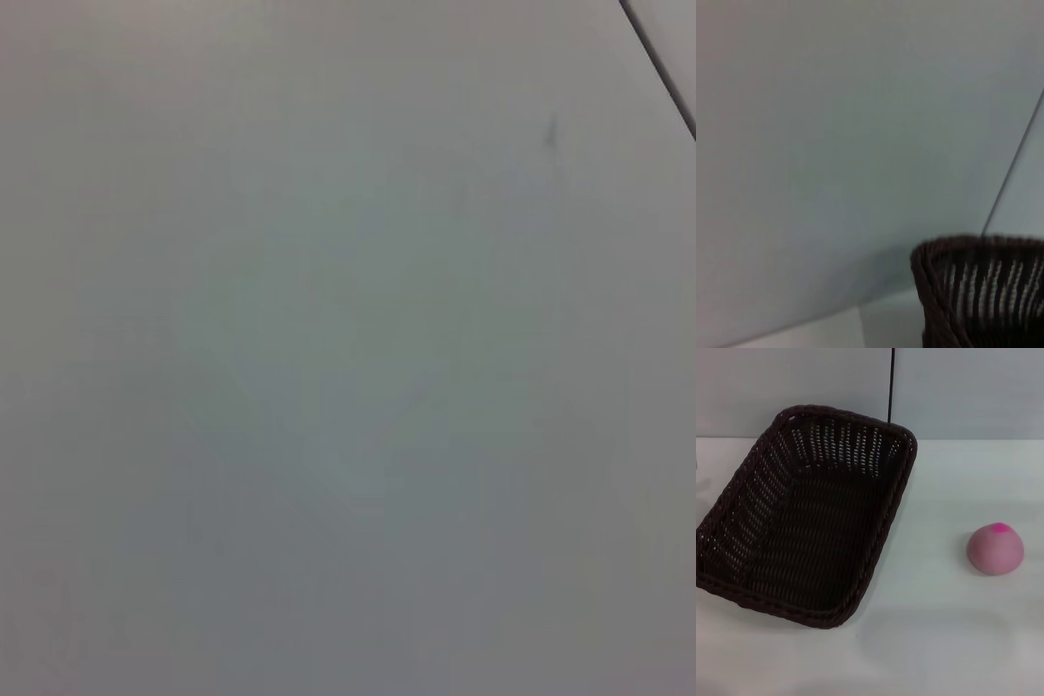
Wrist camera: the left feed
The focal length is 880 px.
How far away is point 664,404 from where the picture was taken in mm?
336

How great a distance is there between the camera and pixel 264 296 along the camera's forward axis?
362mm

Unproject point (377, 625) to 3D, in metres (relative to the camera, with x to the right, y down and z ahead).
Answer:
(0.011, 0.100, 0.317)

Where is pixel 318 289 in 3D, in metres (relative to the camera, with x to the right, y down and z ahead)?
(-0.012, -0.024, 0.362)

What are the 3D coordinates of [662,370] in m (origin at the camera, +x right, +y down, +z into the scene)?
(0.122, 0.009, 0.340)

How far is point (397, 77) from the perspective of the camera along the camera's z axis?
1.294 ft

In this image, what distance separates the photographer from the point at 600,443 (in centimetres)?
33.2

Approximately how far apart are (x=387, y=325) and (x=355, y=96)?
0.11 metres

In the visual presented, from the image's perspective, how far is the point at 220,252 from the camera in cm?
37.0

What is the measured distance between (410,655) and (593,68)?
10.21 inches

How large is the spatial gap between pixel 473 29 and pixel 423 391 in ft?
0.57

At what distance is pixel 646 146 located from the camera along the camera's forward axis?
0.37 m

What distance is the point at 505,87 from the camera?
15.30 inches

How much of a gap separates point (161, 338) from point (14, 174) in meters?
0.10

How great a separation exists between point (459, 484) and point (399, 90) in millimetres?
178

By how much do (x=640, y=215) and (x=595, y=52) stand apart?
82 mm

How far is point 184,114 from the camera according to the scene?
394 mm

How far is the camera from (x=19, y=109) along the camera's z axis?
1.298ft
